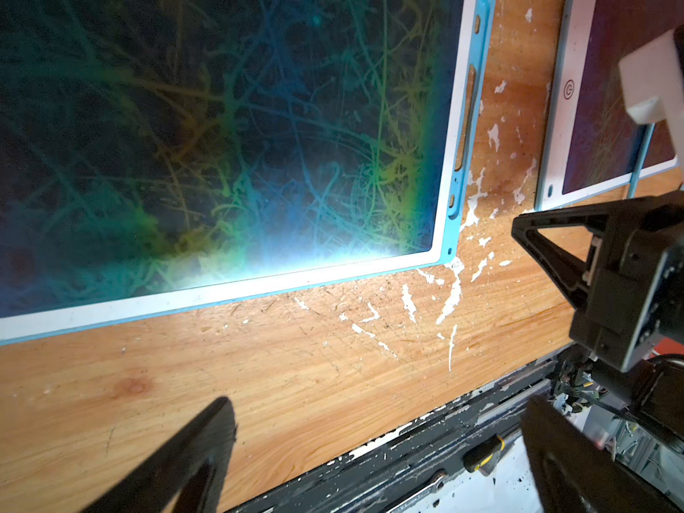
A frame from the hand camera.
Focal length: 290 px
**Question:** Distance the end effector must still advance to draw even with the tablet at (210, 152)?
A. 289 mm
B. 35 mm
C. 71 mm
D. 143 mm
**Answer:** C. 71 mm

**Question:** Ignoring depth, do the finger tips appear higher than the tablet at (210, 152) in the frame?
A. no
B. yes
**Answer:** A. no

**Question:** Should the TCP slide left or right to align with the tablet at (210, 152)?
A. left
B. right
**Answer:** A. left

